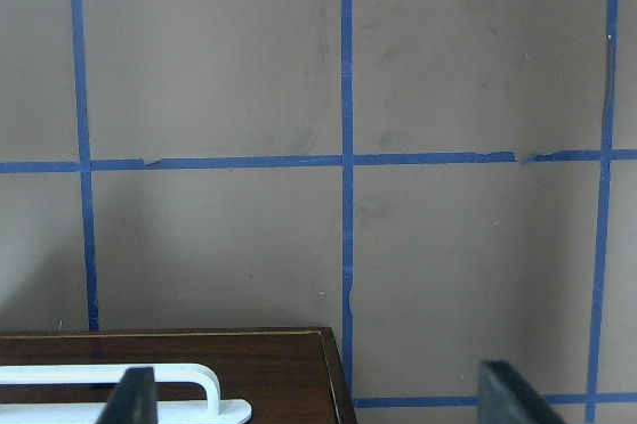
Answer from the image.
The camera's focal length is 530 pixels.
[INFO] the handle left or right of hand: left
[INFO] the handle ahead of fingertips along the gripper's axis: 18 centimeters
